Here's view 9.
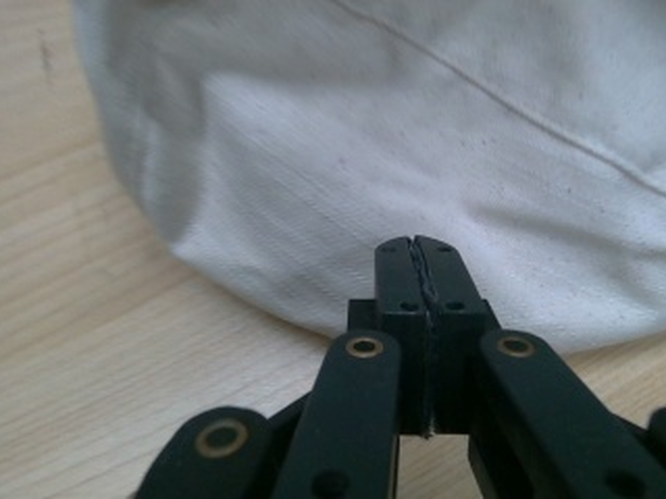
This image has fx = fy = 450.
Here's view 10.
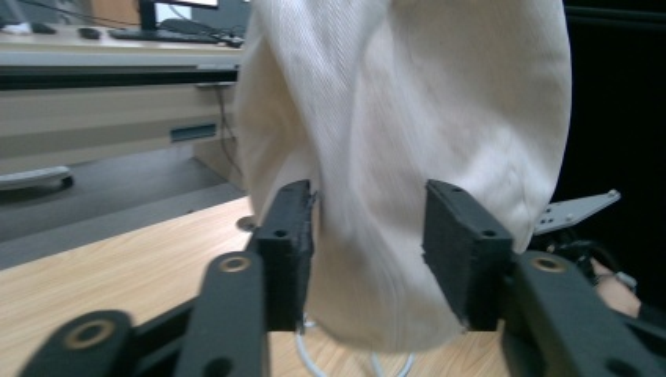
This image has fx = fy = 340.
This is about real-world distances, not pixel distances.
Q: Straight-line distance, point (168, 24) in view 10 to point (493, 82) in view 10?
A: ~79.5 inches
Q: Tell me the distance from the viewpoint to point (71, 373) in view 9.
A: Its depth is about 5.6 inches.
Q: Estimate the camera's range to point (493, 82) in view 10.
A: 7.0 inches from the camera.
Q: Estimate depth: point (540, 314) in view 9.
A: It's 4.8 inches away.
